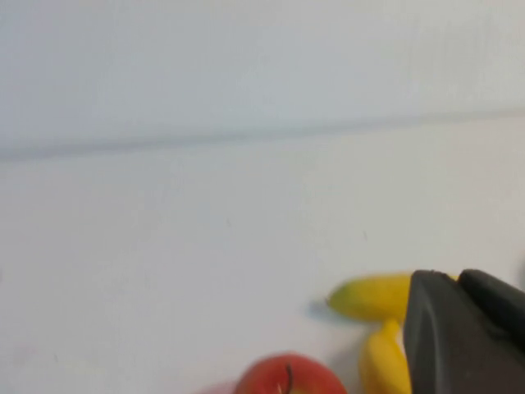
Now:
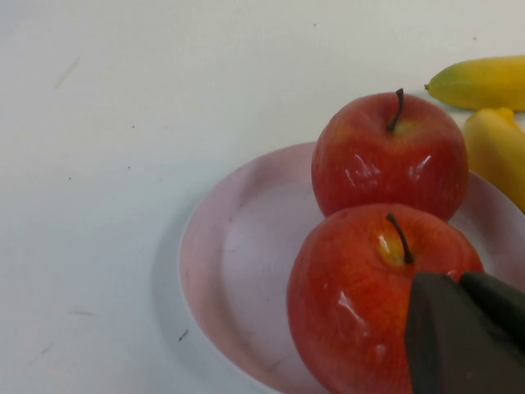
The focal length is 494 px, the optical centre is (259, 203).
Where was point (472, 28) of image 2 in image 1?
[364, 229]
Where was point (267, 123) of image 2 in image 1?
[187, 343]
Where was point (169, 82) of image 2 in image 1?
[94, 296]
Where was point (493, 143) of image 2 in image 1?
[379, 376]
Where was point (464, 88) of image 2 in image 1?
[356, 305]
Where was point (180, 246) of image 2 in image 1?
out of view
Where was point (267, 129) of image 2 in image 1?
[186, 350]
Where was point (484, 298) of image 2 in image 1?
on the gripper
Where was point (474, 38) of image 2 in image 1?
[366, 241]
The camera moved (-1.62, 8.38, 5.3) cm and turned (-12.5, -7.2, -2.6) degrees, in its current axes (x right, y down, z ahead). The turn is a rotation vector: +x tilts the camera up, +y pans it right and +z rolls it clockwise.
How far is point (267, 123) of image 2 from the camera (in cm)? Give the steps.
Same point in image 1: (187, 343)
Lens distortion: small
Without the rotation = (187, 343) rotated by (12.5, 7.2, 2.6) degrees = (248, 229)
Disparity in y = 229 - 123 = 106 px
Pixels from centre = 229 - 203 = 26 px
Depth = (focal length * move down - pixels from centre * move ahead) / disparity = (494 * 8.38 - 26 * 5.3) / 106 = (4139.72 - 137.8) / 106 = 4001.92 / 106 = 37.8 cm
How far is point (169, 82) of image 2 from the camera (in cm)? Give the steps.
Same point in image 1: (94, 296)
Lens distortion: small
Without the rotation = (94, 296) rotated by (12.5, 7.2, 2.6) degrees = (161, 180)
Disparity in y = 180 - 82 = 98 px
Pixels from centre = 180 - 203 = -23 px
Depth = (focal length * move down - pixels from centre * move ahead) / disparity = (494 * 8.38 - (-23) * 5.3) / 98 = (4139.72 - (-121.9)) / 98 = 4261.62 / 98 = 43.5 cm
